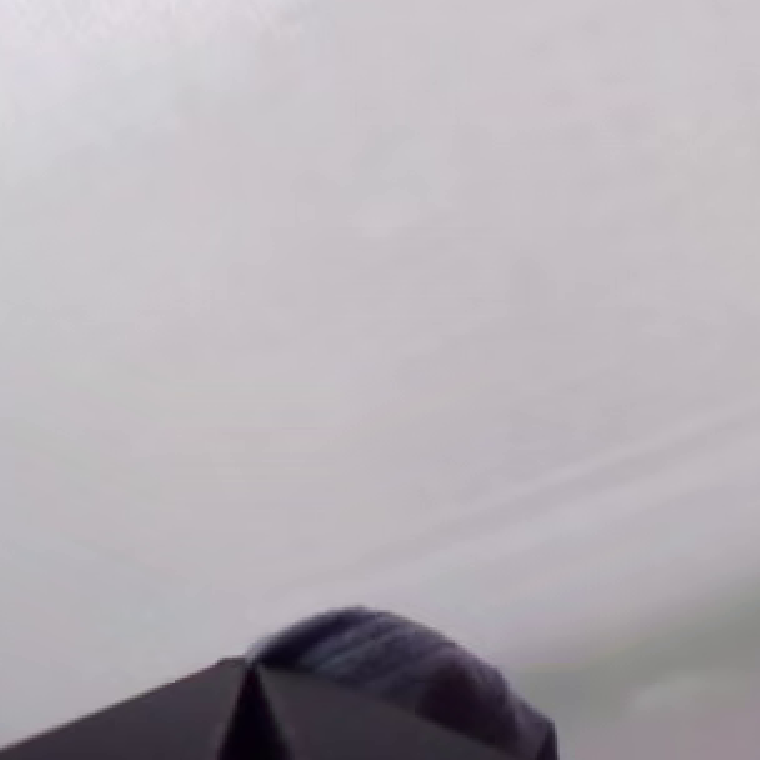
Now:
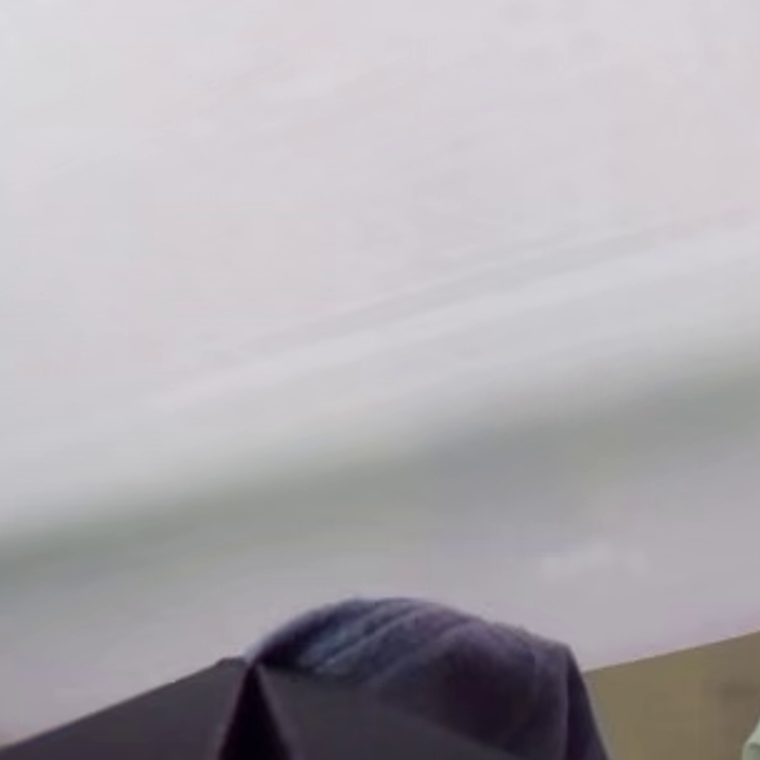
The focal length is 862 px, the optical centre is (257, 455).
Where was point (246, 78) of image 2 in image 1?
[351, 336]
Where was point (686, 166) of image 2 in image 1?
out of view
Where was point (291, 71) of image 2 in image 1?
[393, 327]
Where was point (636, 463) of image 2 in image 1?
[724, 653]
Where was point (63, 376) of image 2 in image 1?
[183, 608]
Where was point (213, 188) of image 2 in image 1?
[323, 438]
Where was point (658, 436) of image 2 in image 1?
[744, 626]
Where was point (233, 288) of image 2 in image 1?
[345, 528]
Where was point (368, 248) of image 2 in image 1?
[471, 486]
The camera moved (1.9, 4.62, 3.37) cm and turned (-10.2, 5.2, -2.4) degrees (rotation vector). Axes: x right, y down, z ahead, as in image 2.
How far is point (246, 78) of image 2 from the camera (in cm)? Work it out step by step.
Same point in image 1: (351, 336)
Lens distortion: too large to triangulate
Depth ≈ 39.2 cm
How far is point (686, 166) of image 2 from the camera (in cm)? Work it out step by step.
Same point in image 1: out of view, so can't triangulate
Depth ≈ 39.4 cm
